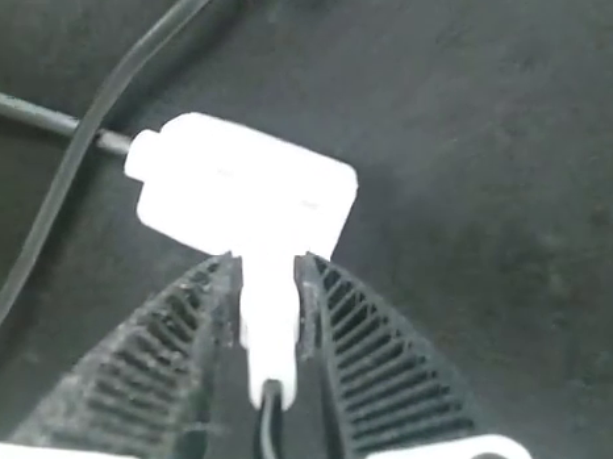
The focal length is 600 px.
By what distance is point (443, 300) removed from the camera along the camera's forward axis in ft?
0.563

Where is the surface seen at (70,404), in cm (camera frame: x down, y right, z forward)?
(2.5, -3.4, 8.7)

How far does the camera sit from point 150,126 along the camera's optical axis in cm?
15.9

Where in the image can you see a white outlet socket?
(244, 199)

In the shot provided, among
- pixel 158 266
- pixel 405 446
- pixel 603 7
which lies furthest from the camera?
pixel 158 266

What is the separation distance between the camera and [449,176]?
161 mm

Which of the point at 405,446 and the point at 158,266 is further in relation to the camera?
the point at 158,266

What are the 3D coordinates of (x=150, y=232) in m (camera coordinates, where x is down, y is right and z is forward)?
(0.001, -0.044, 0.169)

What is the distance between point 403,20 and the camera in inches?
5.90

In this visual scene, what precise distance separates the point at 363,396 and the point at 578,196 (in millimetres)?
102

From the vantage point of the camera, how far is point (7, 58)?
0.154 m

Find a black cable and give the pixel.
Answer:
(84,138)

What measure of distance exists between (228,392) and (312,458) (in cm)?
3.2

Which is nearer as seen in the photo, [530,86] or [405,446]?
[405,446]

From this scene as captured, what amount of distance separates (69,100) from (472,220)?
11.3 cm

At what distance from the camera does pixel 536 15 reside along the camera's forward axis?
14.9 centimetres

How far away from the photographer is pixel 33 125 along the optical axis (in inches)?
6.26

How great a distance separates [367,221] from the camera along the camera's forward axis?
16.5 centimetres

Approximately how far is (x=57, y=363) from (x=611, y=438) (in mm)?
166
